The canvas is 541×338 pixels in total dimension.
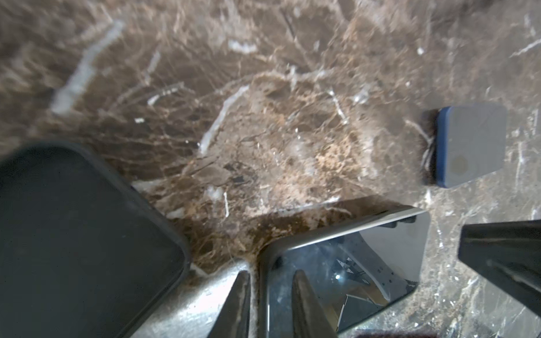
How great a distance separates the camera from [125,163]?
84 millimetres

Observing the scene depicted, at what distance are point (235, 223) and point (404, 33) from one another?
18.6 cm

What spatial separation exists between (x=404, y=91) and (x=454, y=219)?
15.1cm

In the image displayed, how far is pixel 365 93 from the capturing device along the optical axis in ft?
0.47

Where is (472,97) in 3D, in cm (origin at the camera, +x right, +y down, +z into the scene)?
(21.8, -7.2, 21.1)

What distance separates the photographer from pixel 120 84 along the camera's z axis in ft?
0.27

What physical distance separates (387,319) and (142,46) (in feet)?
0.82

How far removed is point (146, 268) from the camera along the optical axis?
0.286 feet

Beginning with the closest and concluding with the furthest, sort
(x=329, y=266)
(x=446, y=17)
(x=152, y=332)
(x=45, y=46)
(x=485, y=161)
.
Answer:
1. (x=45, y=46)
2. (x=152, y=332)
3. (x=329, y=266)
4. (x=446, y=17)
5. (x=485, y=161)

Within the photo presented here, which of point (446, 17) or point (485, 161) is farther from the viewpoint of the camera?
point (485, 161)

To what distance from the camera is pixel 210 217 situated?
3.96 inches

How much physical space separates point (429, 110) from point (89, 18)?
0.780 feet

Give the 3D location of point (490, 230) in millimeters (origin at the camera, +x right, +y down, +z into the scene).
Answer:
(147, 38, 130)

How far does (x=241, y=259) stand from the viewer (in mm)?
109

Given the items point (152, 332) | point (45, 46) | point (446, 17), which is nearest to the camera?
point (45, 46)

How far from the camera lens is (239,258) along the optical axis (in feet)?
0.36

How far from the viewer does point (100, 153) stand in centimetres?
8.0

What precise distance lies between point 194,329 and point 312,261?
70mm

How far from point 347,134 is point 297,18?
0.07 m

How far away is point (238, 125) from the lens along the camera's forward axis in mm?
104

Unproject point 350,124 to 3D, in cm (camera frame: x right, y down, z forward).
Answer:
(5.6, -2.9, 13.8)

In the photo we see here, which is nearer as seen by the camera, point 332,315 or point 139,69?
point 139,69
